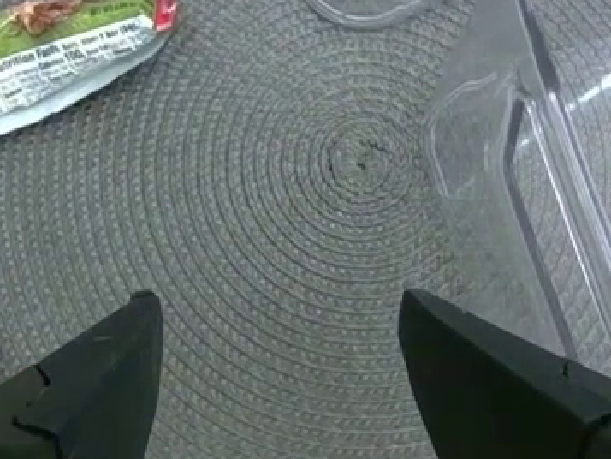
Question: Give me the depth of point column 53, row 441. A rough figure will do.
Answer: 57 millimeters.

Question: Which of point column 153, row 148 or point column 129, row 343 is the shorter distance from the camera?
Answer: Point column 129, row 343.

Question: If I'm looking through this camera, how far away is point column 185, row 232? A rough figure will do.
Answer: 212 millimeters.

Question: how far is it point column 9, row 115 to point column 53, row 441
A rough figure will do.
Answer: 185 millimeters.

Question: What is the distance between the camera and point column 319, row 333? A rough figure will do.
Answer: 210 millimeters.

